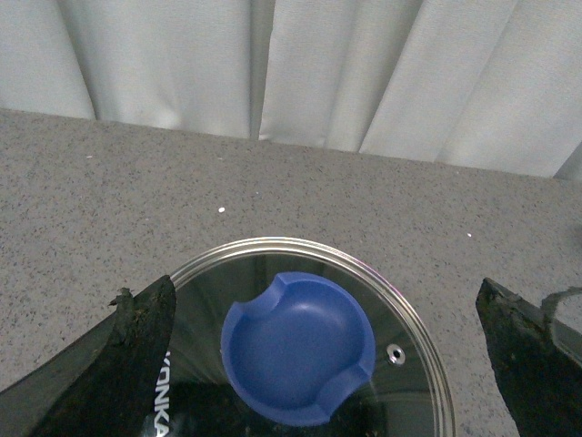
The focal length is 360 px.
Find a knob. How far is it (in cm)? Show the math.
Location: (299, 346)
Opposite edges: (243, 399), (348, 294)
Apparent size = √((348 − 243)² + (399 − 294)²) = 148 px
Physical size ≈ 5.7 cm
Depth = focal length × physical size ÷ apparent size = 360 × 5.7 ÷ 148 = 13.9 cm
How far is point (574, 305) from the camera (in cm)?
33.6
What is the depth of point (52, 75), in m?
0.384
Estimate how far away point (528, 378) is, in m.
0.080
